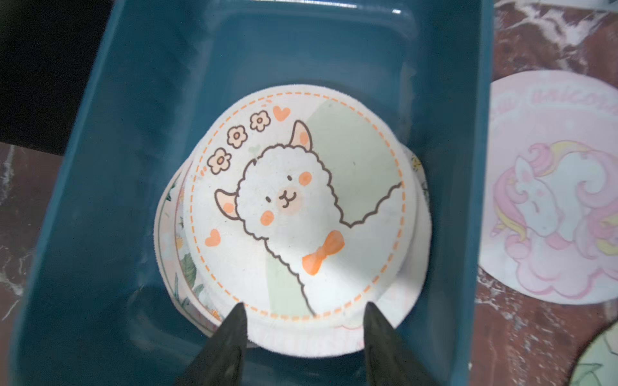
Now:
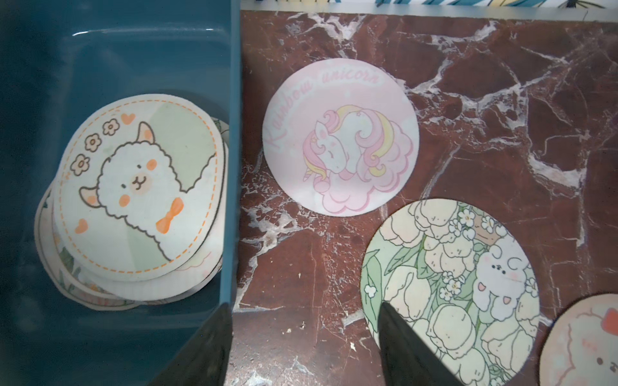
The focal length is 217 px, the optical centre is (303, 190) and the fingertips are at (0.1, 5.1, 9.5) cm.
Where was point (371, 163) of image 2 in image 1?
[600, 232]
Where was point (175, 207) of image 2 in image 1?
[331, 243]
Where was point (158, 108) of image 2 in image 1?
[319, 105]
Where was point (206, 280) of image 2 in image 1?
[358, 349]
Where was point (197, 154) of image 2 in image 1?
[371, 178]
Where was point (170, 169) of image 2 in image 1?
[328, 189]
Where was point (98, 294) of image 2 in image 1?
[216, 323]
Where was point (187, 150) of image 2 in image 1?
[355, 168]
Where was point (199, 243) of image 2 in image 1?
[362, 305]
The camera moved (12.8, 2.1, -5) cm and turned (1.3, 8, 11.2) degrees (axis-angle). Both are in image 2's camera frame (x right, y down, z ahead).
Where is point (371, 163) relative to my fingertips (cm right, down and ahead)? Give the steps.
Same point in image 1: (600, 232)
Lens distortion: small
Corrected for the turn = (600, 232) rotated by (-1.3, -8, -11.2) degrees = (529, 183)
Shift in x = 529 − 371 = 158 px
Pixels from centre = 529 − 303 = 226 px
Depth = (focal length × move right − pixels from centre × move ahead) ÷ shift = (217 × 12.8 − 226 × (-5)) ÷ 158 = (2777.6 − (-1130)) ÷ 158 = 3907.6 ÷ 158 = 24.7 cm
Right of the camera ≈ 7.8 cm
Down from the camera ≈ -2.9 cm
Offset = (right, down, depth) − fingertips = (7.8, -2.9, 24.7) − (0.1, 5.1, 9.5) = (7.7, -8.0, 15.2) cm
Would the fingertips close on that exact spot? no
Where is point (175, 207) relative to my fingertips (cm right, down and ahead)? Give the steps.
Same point in image 1: (331, 243)
Lens distortion: small
Corrected for the turn = (331, 243) rotated by (-1.3, -8, -11.2) degrees = (311, 244)
Shift in x = 311 − 175 = 136 px
Pixels from centre = 311 − 303 = 8 px
Depth = (focal length × move right − pixels from centre × move ahead) ÷ shift = (217 × 12.8 − 8 × (-5)) ÷ 136 = (2777.6 − (-40)) ÷ 136 = 2817.6 ÷ 136 = 20.7 cm
Right of the camera = (x − centre x) × depth ÷ focal length = (175 − 303) × 20.7 ÷ 217 = -12.2 cm
Down from the camera = (y − centre y) × depth ÷ focal length = (207 − 190) × 20.7 ÷ 217 = 1.6 cm
Offset = (right, down, depth) − fingertips = (-12.2, 1.6, 20.7) − (0.1, 5.1, 9.5) = (-12.3, -3.5, 11.2) cm
Would the fingertips close on that exact spot? no
